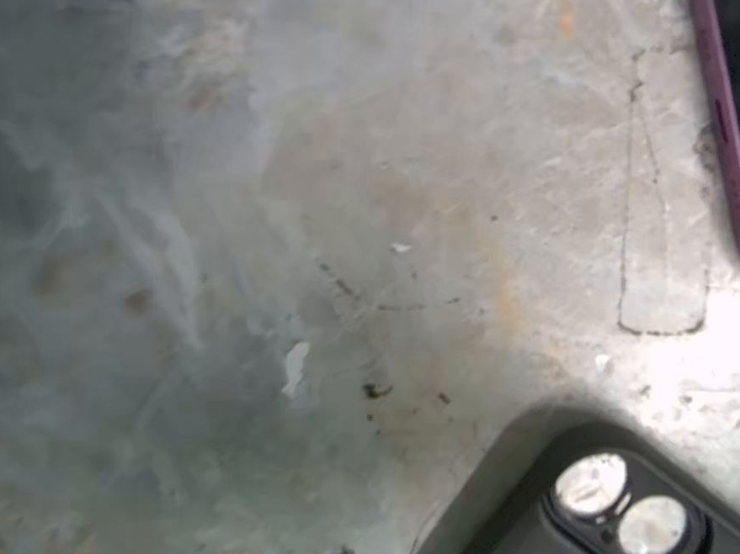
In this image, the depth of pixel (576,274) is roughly 11.0 cm.
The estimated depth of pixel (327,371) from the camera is 12.1 cm.
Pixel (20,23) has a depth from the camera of 11.9 cm.
